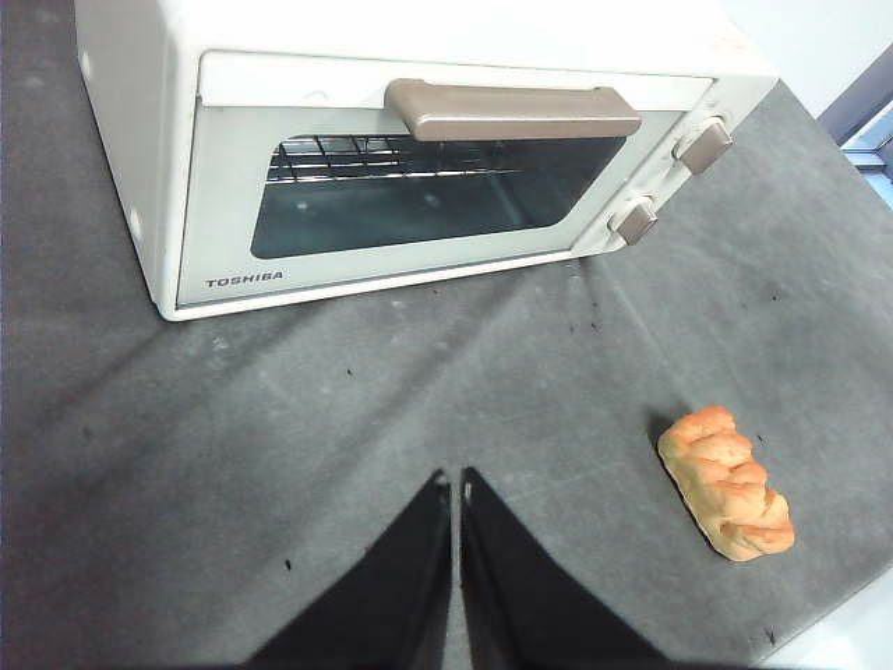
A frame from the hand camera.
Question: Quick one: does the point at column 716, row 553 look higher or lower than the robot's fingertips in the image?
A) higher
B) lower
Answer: B

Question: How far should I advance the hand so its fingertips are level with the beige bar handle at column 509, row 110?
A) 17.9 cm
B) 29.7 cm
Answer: A

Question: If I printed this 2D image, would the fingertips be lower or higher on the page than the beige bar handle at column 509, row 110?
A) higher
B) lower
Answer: B

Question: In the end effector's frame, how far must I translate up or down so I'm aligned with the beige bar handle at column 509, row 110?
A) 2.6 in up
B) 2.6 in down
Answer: A

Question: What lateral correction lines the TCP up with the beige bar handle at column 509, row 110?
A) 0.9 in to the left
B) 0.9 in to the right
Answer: B

